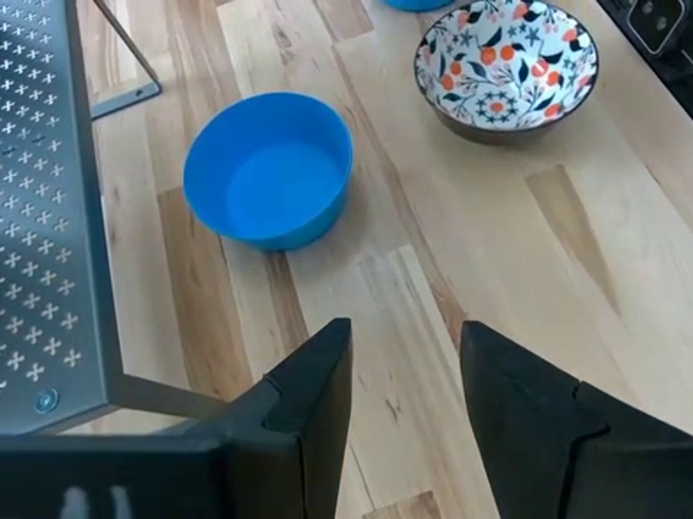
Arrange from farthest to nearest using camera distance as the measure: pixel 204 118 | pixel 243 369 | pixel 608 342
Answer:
1. pixel 204 118
2. pixel 243 369
3. pixel 608 342

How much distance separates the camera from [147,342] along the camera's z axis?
0.35 meters

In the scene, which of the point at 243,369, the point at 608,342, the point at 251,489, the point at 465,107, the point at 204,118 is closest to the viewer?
the point at 251,489

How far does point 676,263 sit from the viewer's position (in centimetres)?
30.2

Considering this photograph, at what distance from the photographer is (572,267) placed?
31.4cm

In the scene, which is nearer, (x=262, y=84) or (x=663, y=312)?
(x=663, y=312)

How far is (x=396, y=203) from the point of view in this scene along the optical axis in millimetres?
358

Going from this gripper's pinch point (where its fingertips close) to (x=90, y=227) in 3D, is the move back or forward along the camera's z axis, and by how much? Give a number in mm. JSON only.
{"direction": "forward", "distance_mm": 112}

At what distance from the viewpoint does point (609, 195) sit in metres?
0.33

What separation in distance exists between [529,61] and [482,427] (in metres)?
0.36

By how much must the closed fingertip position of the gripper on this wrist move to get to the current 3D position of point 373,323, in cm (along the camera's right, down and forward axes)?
(0.3, 2.4, 21.4)

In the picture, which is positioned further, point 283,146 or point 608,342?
point 283,146

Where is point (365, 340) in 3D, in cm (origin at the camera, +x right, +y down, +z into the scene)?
(1.4, 5.6, 31.8)

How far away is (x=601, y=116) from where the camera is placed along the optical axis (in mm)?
358

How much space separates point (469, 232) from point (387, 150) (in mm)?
98

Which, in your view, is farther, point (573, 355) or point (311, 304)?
point (311, 304)

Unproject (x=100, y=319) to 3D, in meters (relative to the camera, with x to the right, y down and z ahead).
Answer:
(-0.103, 0.025, 0.200)

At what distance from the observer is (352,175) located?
37.6 centimetres

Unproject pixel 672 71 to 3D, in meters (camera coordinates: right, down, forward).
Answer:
(0.263, -0.153, 0.362)

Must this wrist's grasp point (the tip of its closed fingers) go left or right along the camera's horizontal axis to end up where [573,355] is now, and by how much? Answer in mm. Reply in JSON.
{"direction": "right", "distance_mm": 130}

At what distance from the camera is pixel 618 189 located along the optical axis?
331 millimetres

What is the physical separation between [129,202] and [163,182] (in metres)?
0.03

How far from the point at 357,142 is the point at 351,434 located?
0.748 feet

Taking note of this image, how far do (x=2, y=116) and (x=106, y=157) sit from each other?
175mm

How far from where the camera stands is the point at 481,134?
31.8 centimetres

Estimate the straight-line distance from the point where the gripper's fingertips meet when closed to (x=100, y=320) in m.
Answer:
0.15

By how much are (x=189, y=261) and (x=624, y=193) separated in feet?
1.08
